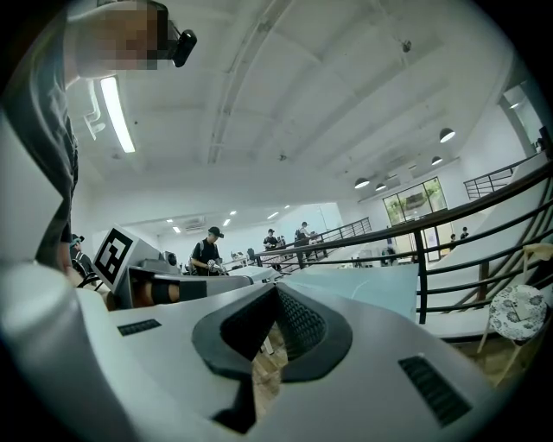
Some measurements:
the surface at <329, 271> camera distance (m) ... 1.258
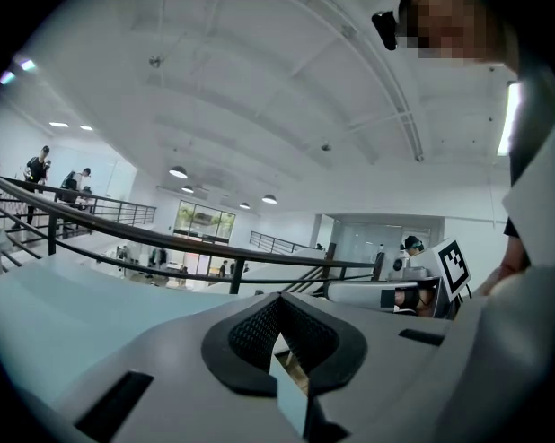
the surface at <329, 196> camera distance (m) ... 4.293
